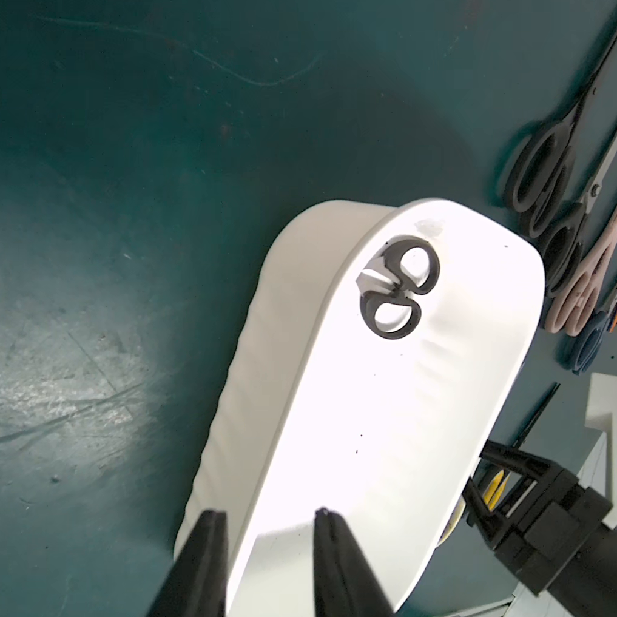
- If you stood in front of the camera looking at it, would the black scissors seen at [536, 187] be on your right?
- No
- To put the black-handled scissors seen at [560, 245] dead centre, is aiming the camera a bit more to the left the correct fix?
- No
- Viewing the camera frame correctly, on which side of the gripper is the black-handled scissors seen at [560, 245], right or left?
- Right
